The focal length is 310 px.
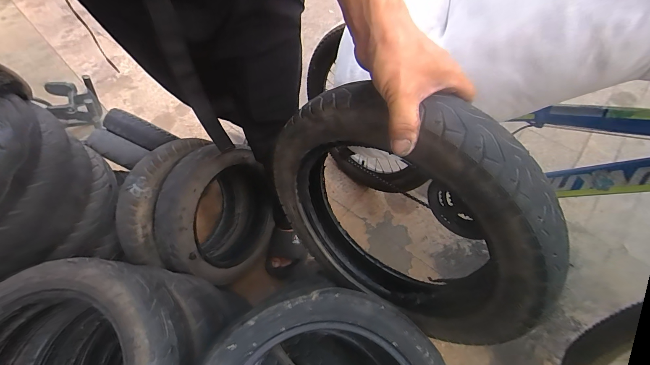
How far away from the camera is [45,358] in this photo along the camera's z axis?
526 millimetres

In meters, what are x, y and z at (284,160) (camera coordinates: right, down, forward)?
(-0.055, -0.031, 0.427)

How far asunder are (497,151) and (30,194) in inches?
27.95

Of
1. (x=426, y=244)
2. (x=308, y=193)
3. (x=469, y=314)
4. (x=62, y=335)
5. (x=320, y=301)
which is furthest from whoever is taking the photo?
(x=426, y=244)

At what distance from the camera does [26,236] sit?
1.772ft

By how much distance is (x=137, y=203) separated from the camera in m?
0.679

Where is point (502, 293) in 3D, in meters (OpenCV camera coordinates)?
(0.181, 0.114, 0.319)

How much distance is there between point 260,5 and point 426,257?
818 millimetres

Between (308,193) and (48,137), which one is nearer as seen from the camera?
(308,193)

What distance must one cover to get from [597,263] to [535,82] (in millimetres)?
980

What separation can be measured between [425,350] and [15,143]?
0.697 m

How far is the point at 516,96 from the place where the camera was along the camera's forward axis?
35.4cm

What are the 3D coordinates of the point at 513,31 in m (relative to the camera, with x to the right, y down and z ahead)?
(0.200, -0.161, 0.331)

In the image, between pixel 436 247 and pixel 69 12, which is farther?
pixel 69 12

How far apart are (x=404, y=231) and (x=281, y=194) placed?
645 mm

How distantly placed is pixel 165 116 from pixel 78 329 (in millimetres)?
920

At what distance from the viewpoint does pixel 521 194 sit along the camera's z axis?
25.5 centimetres

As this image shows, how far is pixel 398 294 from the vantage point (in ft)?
1.488

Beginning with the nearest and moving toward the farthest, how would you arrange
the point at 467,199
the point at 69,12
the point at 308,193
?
the point at 467,199 < the point at 308,193 < the point at 69,12

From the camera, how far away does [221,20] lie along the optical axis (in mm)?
420

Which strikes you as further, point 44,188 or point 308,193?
point 44,188

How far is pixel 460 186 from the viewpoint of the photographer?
11.02 inches

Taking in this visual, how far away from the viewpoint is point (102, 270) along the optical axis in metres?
0.447
